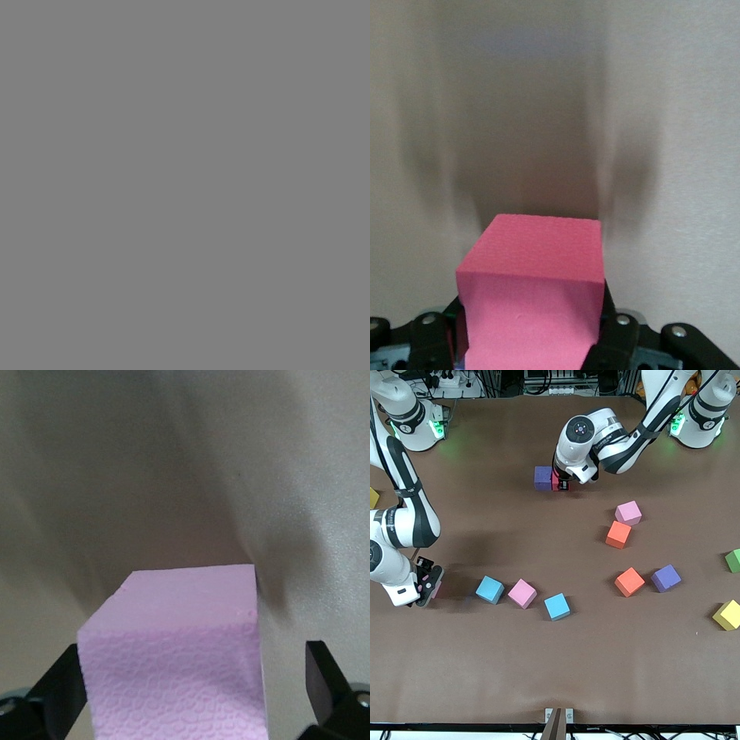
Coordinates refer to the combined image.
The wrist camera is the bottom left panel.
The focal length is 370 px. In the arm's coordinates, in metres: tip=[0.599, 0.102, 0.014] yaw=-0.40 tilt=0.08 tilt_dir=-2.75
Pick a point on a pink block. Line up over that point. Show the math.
Pink block: at (178, 655)
Spot straight below the gripper: (199, 647)
Offset right in the image ~ 0.000 m
Offset up in the image ~ 0.024 m, ignoring height (the point only appears below the landing spot because of the viewpoint)
Image right, in the arm's axes = (cos(yaw), sin(yaw)) = (cos(-0.40), sin(-0.40)) = (0.921, -0.389)
Image up, in the arm's axes = (-sin(yaw), cos(yaw)) = (0.389, 0.921)
Move = offset right * image right + offset up * image up = 0.000 * (0.921, -0.389) + 0.024 * (0.389, 0.921) = (0.009, 0.022) m
New position = tip + move = (0.599, 0.102) + (0.009, 0.022) = (0.608, 0.124) m
Distance to move = sqrt(0.009**2 + 0.022**2) = 0.024 m
Already lined up (within 0.02 m)? 0.024 >= 0.02, so no
